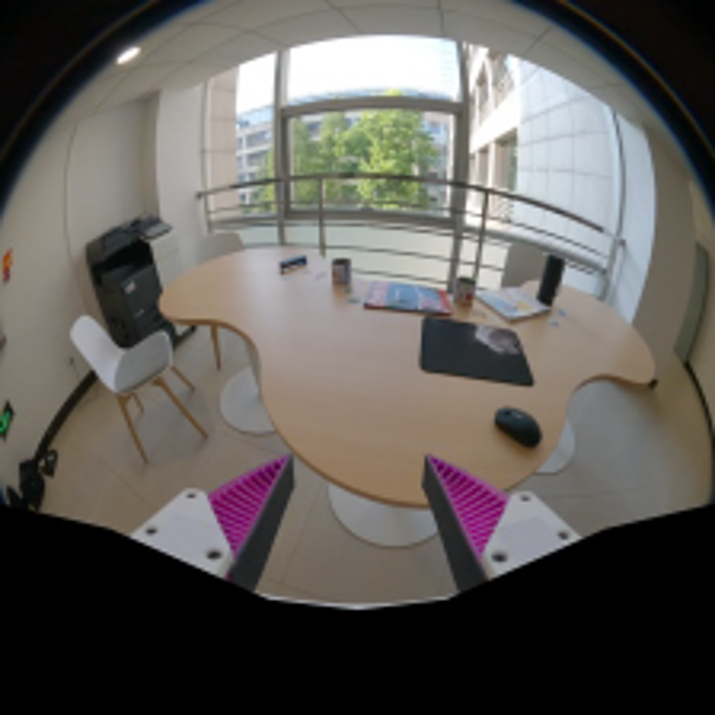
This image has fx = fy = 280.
Give the pixel coordinates of a black printer.
(129, 279)

is the light wooden table at (336, 368) behind point (205, 343) depth-wise
no

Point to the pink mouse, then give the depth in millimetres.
no pink mouse in view

Can you tell how far the black mouse is from the camera? No need to be exact.
~461 millimeters

Find any cup. Give the pixel, then the depth in millimetres.
(461, 292), 856 millimeters

